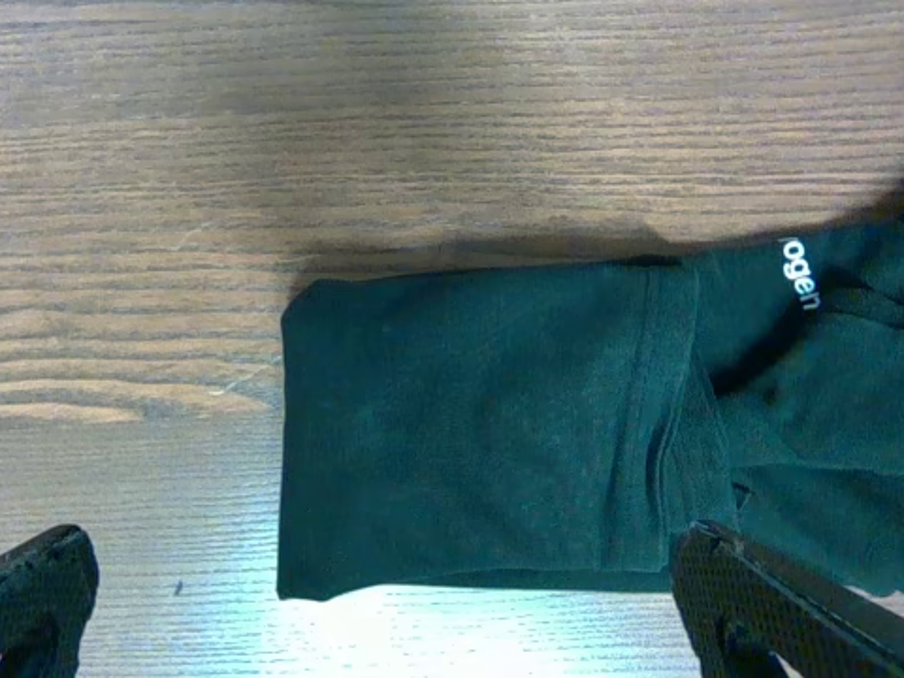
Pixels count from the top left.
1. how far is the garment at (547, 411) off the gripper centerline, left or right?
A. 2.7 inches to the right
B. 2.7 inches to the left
A.
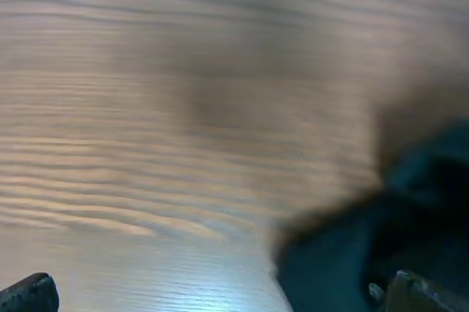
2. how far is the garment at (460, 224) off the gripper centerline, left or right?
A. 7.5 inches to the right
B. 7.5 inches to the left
A.
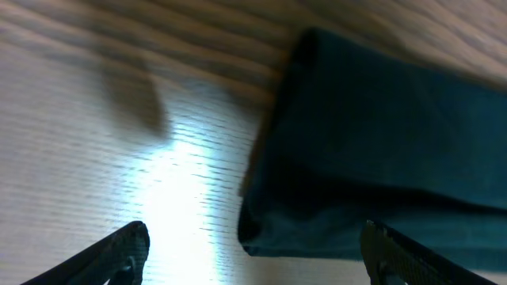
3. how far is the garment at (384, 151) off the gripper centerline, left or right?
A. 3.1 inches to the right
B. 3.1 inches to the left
A.
